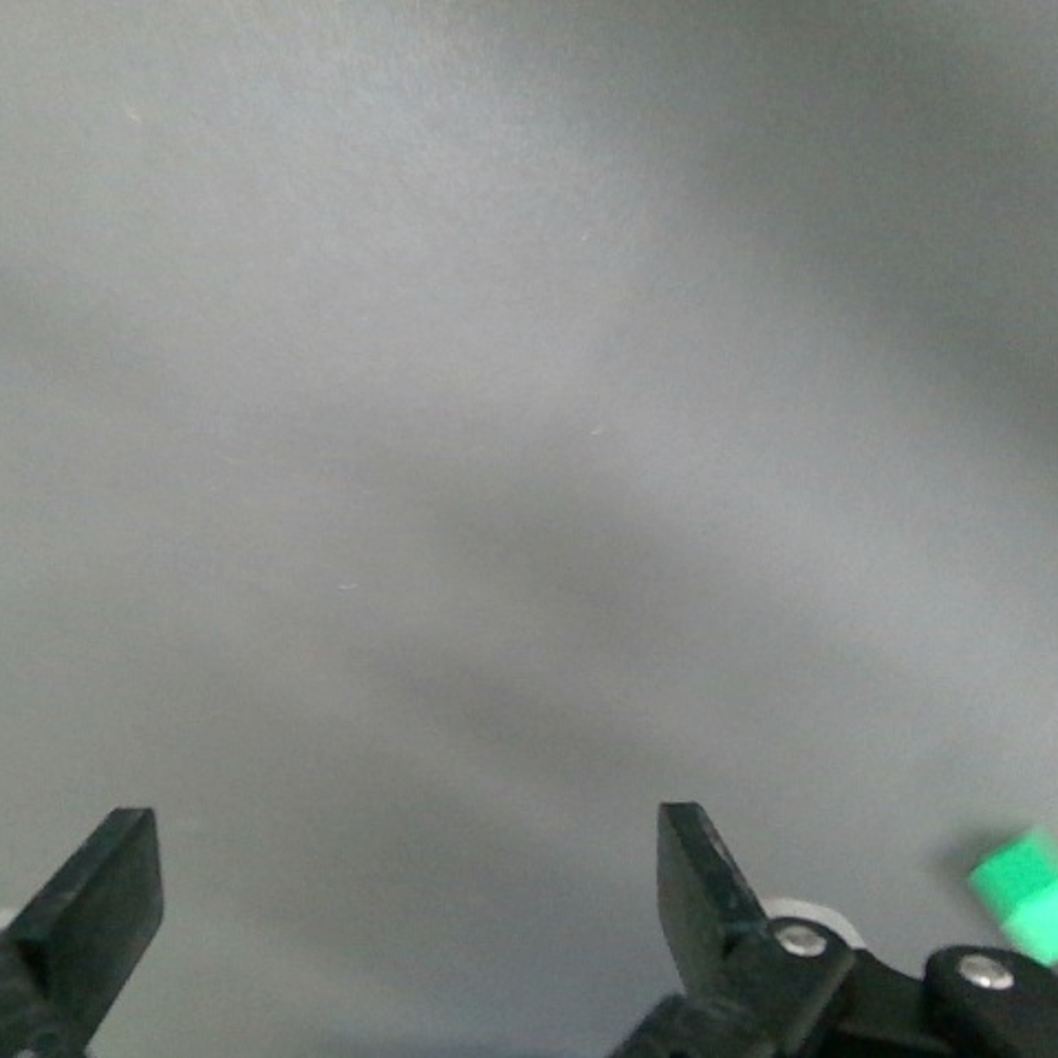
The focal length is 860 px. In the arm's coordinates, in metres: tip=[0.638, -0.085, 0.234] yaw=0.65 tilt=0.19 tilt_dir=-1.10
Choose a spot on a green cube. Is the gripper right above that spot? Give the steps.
Green cube: pixel (1045, 900)
Going straight down, the gripper lands at: (459, 535)
Offset right in the picture ~ 0.292 m
Offset up in the picture ~ -0.194 m
Picture right, in the arm's axes = (cos(yaw), sin(yaw)) = (cos(0.65), sin(0.65)) = (0.796, 0.605)
Picture up, in the arm's axes = (-sin(yaw), cos(yaw)) = (-0.605, 0.796)
Move = offset right * picture right + offset up * picture up = 0.292 * (0.796, 0.605) + (-0.194) * (-0.605, 0.796) = (0.350, 0.022) m
New position = tip + move = (0.638, -0.085) + (0.350, 0.022) = (0.988, -0.063) m
Length of the move = sqrt(0.350**2 + 0.022**2) = 0.351 m
Lined up (within 0.02 m)? 0.351 >= 0.02, so no
